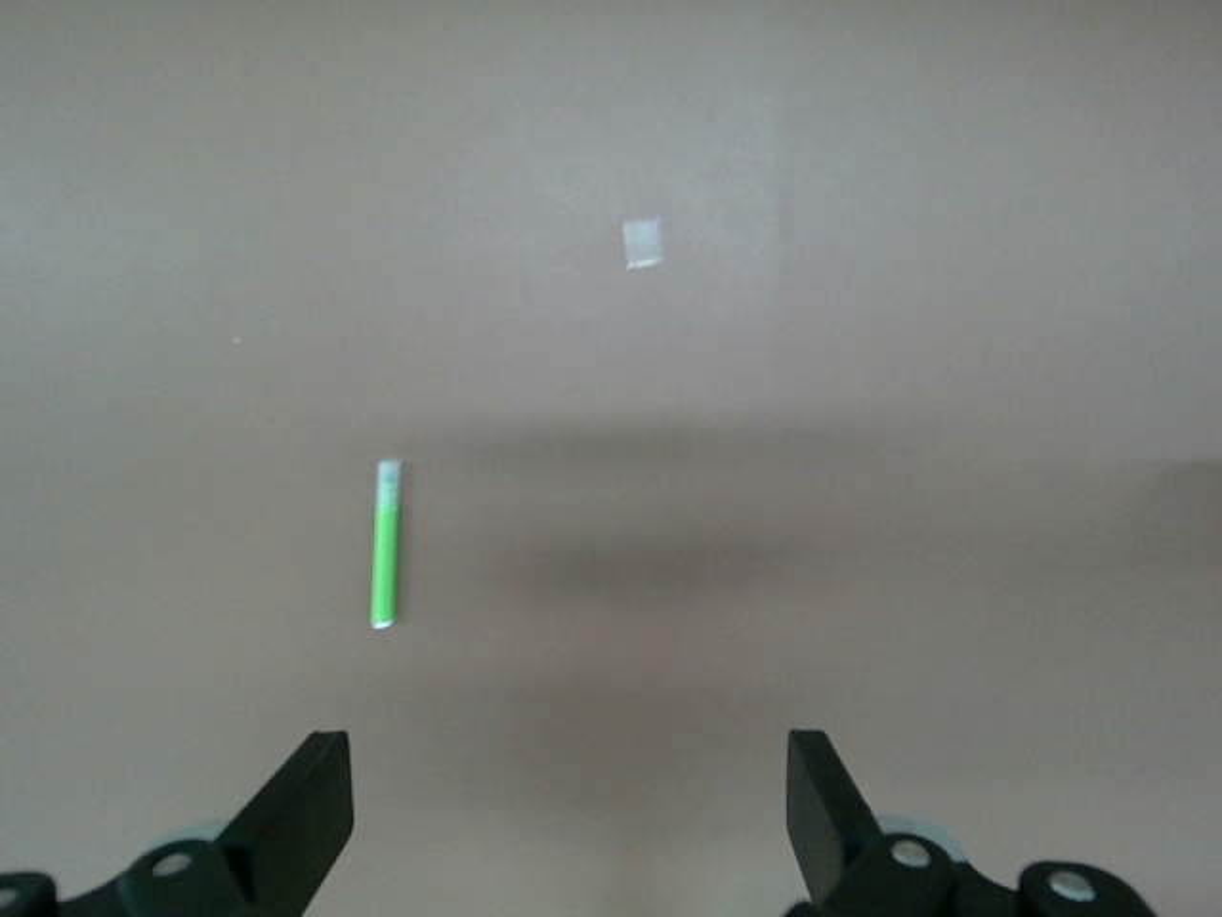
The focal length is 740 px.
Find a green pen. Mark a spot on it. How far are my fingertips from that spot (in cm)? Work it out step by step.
Where the fingertips would meet: at (570, 746), depth ~ 16.4 cm
Green pen: at (384, 597), depth ~ 57.4 cm
Ahead = object depth - fingertip depth = 57.4 - 16.4 = 41.0 cm
Right of the fingertips ~ -17.0 cm
Down from the fingertips ~ 3.9 cm
Distance = sqrt(ahead**2 + right**2 + down**2) = sqrt(41.0**2 + (-17.0)**2 + 3.9**2) = 44.6 cm
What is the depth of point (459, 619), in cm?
58.2
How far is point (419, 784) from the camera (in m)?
0.62
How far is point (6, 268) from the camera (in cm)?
53.7
